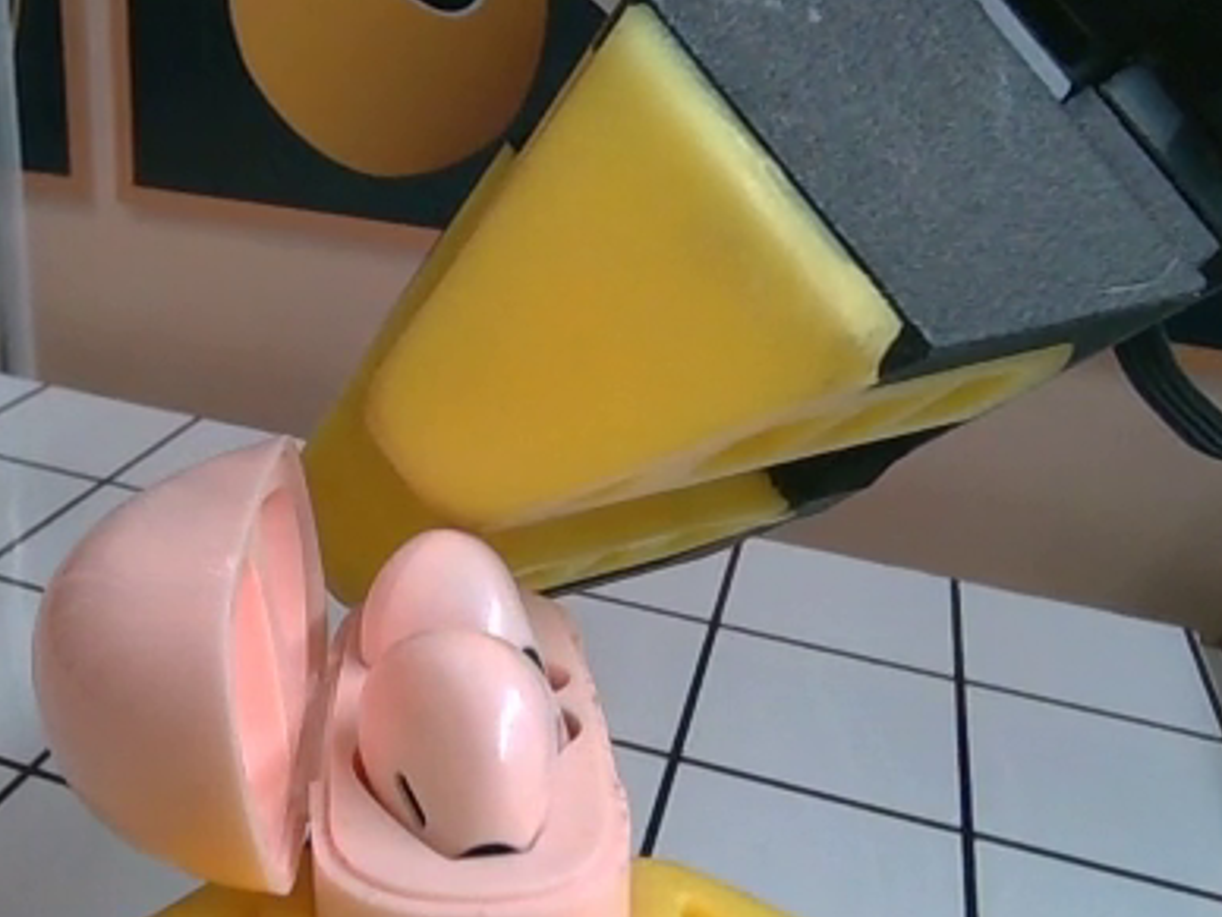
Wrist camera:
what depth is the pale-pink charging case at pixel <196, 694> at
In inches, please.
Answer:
2.7
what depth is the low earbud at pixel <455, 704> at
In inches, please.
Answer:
2.9
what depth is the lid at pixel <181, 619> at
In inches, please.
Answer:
2.8
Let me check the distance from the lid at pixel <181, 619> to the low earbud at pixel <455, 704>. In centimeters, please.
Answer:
1.7
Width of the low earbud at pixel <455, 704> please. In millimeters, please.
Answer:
12
